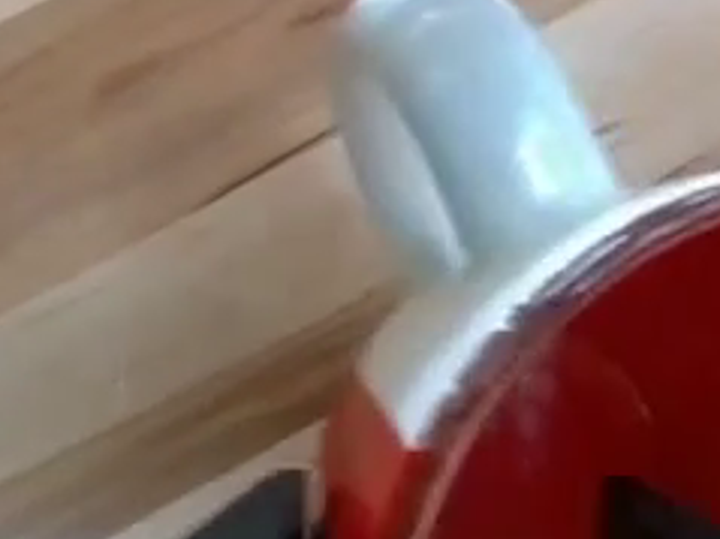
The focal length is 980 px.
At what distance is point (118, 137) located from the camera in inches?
6.74

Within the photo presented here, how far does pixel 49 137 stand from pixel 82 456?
0.181 feet

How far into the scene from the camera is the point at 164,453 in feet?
0.562

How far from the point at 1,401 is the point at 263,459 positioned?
0.152 feet

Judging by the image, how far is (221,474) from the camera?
6.80 inches

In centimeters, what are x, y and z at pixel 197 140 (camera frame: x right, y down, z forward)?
(-2.8, -2.2, 17.3)

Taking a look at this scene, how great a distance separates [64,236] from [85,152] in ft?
0.049

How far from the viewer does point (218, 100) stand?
174 mm

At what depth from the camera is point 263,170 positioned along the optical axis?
6.88 inches

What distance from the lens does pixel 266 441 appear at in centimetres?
17.4

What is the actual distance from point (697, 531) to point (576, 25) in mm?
120

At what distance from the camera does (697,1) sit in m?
0.187

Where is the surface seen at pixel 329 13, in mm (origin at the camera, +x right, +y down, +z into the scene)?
(-5, -45, 177)

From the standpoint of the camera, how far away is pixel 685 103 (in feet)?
0.613

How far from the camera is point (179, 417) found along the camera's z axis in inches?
6.76

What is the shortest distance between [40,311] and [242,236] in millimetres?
37

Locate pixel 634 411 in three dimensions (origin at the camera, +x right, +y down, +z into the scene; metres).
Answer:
(0.042, 0.022, 0.149)

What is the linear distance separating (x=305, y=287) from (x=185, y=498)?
43 mm
